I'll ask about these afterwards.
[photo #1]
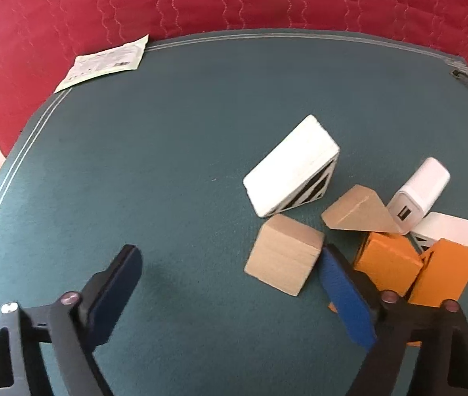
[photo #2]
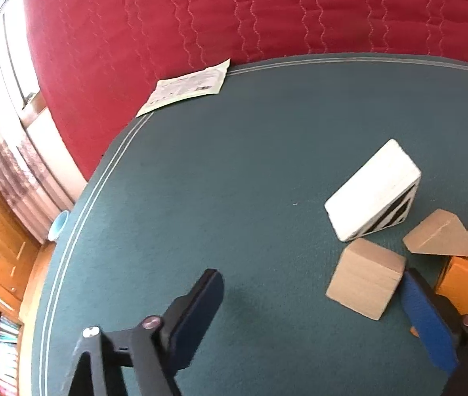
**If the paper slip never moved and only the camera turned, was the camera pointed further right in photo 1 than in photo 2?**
yes

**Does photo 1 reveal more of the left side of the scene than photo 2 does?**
no

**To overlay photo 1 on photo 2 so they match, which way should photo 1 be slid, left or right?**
right

